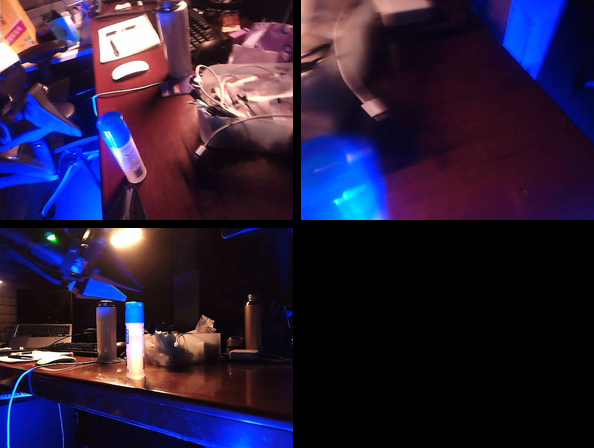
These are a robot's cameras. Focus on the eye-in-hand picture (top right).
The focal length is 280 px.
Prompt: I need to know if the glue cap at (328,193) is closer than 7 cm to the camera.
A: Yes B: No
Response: B

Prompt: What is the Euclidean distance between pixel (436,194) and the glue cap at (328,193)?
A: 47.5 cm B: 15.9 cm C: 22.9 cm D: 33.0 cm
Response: B

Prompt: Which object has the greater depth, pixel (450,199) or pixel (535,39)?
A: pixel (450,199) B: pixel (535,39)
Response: B

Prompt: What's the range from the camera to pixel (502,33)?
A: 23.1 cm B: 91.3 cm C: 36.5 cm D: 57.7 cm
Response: D

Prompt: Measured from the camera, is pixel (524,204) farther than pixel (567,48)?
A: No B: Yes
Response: A

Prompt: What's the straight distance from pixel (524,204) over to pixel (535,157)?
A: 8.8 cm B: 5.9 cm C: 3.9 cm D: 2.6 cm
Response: B

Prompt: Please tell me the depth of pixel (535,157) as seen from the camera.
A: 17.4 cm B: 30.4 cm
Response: B

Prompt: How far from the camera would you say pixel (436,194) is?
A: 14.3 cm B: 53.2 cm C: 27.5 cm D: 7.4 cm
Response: C

